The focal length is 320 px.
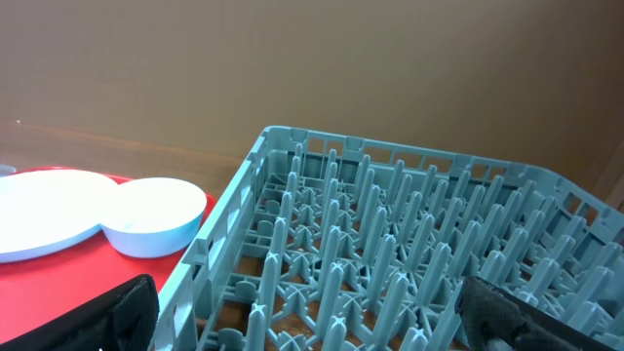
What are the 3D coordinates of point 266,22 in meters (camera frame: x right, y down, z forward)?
(-0.073, -0.261, 0.543)

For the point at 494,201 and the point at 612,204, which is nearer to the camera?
the point at 494,201

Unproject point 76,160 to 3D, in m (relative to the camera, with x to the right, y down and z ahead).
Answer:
(-0.399, -0.024, 0.537)

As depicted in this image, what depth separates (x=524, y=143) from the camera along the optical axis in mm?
597

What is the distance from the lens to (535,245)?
17.99 inches

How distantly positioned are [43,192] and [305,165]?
0.370 metres

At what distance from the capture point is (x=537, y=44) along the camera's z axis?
1.733 ft

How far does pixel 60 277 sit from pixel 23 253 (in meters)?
0.046

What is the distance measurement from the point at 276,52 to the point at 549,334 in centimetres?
56.8

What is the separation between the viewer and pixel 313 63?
0.565 metres

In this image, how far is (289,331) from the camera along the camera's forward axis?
288 millimetres

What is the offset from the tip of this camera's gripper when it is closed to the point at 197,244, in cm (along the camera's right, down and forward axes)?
(-8.4, 1.8, 14.4)

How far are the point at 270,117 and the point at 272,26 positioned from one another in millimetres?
160

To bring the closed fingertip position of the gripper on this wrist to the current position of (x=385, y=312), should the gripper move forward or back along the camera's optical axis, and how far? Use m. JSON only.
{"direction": "forward", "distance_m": 0.162}

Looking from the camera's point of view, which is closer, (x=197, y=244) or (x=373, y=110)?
(x=197, y=244)

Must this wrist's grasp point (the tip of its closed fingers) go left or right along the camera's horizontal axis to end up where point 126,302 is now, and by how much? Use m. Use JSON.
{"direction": "left", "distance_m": 0.045}

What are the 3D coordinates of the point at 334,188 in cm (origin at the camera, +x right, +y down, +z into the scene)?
(3.9, 2.2, 48.4)

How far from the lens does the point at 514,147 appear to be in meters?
0.601

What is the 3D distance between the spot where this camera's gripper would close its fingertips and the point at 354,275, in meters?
0.259

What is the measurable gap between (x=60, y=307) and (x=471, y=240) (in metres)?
0.422

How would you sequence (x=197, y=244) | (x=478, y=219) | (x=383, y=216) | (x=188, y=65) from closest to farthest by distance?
(x=197, y=244)
(x=383, y=216)
(x=478, y=219)
(x=188, y=65)

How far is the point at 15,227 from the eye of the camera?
35.7 centimetres

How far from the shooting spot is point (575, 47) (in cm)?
52.7

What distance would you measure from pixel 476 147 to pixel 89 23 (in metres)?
0.752

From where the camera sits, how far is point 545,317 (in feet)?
0.223

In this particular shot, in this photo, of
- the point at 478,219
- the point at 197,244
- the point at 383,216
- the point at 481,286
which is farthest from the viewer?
the point at 478,219
